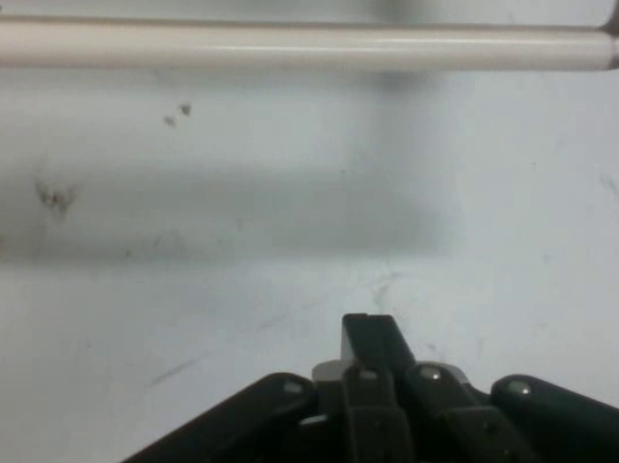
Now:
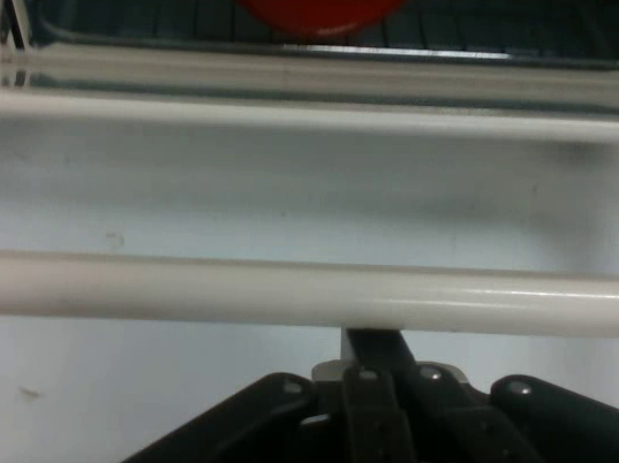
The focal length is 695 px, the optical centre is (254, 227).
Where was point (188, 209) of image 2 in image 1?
out of view
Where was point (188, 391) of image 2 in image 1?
[5, 86]
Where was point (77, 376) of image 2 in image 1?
out of view
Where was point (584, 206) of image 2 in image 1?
out of view
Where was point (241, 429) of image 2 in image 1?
on the gripper
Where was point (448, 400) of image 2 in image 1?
on the gripper
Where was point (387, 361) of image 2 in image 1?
on the gripper
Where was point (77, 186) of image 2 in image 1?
out of view
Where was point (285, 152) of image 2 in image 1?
out of view
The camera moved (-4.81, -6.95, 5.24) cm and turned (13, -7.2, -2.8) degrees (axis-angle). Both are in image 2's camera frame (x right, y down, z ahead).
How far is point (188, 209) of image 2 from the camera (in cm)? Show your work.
Match in image 1: out of view, so can't triangulate
Depth ≈ 39.5 cm
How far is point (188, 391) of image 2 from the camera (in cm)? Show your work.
Match in image 1: (5, 86)
Lens distortion: small
With the camera's turn undone = (5, 86) rotated by (-13, 7.2, 2.8) degrees = (107, 239)
Disparity in y = 239 - 391 = -152 px
Pixels from centre = 239 - 227 = 12 px
Depth = (focal length × move down - pixels from centre × move ahead) / disparity = (695 × (-6.95) - 12 × 5.24) / (-152) = (-4830.25 - 62.88) / (-152) = -4893.13 / (-152) = 32.2 cm
